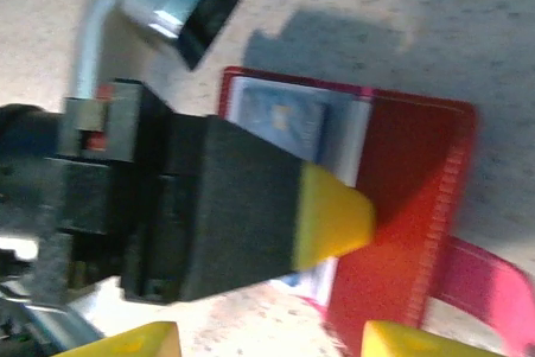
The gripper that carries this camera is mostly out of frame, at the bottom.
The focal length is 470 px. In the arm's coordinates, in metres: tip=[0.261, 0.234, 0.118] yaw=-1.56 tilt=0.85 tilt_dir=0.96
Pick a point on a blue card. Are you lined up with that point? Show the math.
Blue card: pixel (286, 120)
Where the gripper would land, going straight down: (429, 277)
Gap right in the picture ≈ -0.075 m
Gap up in the picture ≈ 0.058 m
Picture right, in the arm's axes = (cos(yaw), sin(yaw)) = (cos(-1.56), sin(-1.56)) = (0.011, -1.000)
Picture up, in the arm's axes = (-sin(yaw), cos(yaw)) = (1.000, 0.011)
Move = gap right × picture right + gap up × picture up = -0.075 × (0.011, -1.000) + 0.058 × (1.000, 0.011) = (0.057, 0.076) m
New position = tip + move = (0.261, 0.234) + (0.057, 0.076) = (0.318, 0.310) m
Length of the move = √(0.057² + 0.076²) = 0.095 m
Lined up (within 0.02 m)? 0.095 ≥ 0.02, so no
